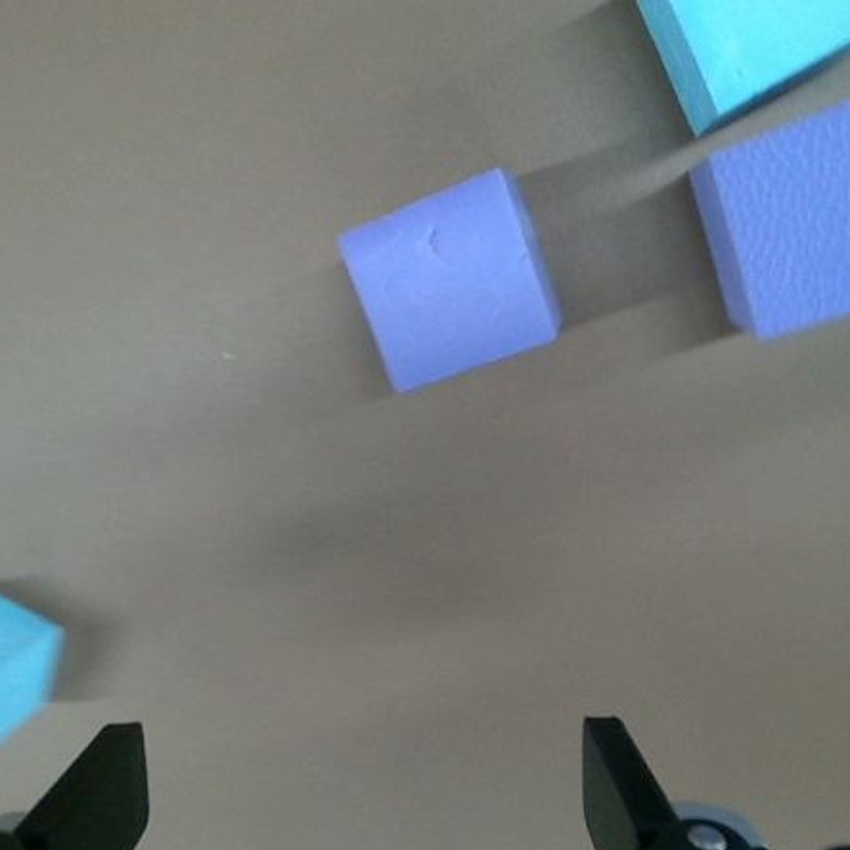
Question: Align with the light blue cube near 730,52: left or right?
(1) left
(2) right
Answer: 2

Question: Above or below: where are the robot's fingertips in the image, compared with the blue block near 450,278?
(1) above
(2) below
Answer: 2

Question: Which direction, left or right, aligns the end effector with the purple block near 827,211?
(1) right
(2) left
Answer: 1

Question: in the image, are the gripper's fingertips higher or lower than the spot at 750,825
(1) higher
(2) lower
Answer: 1

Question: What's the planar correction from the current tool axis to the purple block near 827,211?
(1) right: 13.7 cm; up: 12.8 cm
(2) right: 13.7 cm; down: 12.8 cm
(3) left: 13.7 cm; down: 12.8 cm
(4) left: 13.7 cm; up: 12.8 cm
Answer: 1

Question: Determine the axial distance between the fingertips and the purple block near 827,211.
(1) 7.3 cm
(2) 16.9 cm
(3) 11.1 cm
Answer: 1

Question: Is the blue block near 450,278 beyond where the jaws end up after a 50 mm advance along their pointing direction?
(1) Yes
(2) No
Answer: 1

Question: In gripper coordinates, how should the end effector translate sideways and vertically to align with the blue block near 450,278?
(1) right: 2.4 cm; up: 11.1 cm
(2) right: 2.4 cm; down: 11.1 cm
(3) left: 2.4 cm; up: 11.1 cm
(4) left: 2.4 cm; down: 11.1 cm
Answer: 1

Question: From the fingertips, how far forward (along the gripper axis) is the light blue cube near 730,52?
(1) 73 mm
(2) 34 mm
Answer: 1

